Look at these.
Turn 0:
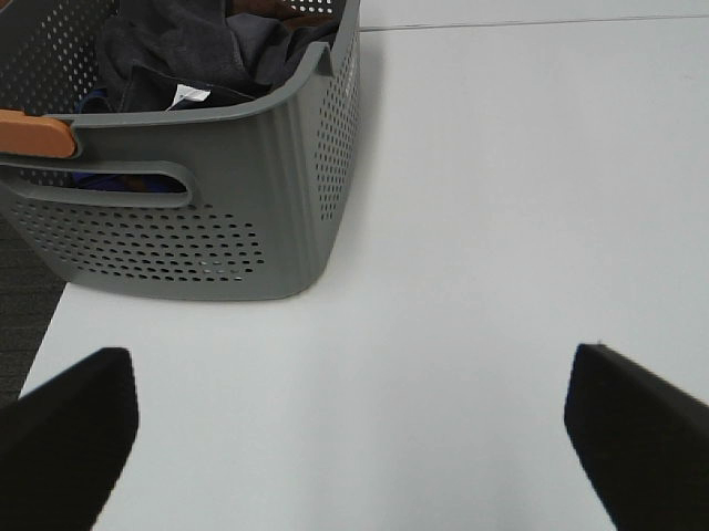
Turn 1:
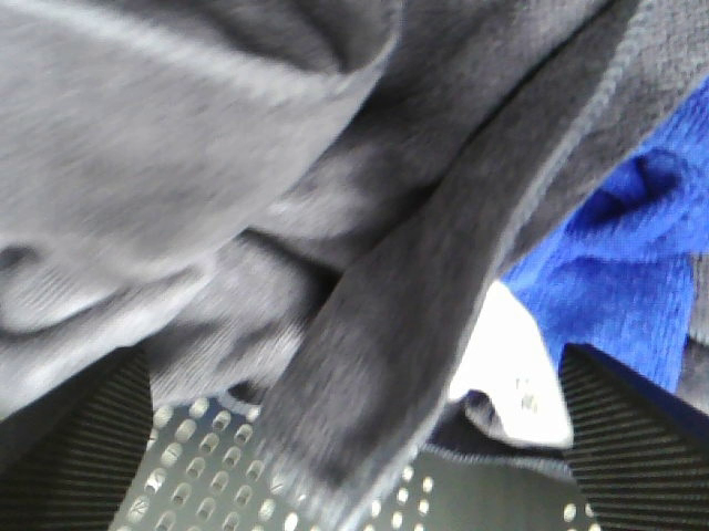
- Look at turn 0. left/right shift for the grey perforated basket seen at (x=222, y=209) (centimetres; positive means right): -7.8
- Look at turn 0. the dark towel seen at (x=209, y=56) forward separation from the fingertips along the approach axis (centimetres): 36.4
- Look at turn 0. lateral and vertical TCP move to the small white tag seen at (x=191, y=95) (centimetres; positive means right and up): -11.5, 2.9
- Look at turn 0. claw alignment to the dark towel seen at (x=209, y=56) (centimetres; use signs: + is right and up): -10.9, 5.4
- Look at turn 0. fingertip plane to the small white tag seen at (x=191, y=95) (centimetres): 32.4
